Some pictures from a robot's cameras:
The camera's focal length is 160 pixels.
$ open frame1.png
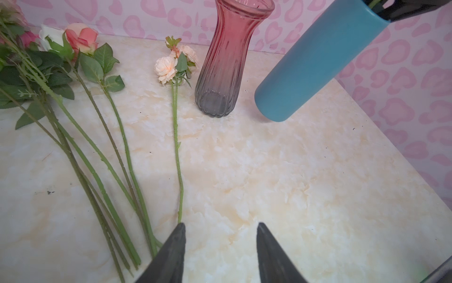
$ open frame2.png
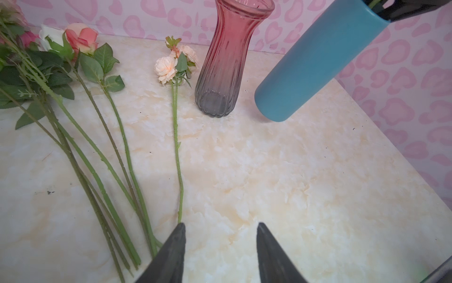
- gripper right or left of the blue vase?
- Left.
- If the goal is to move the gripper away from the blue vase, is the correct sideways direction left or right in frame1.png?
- Left.
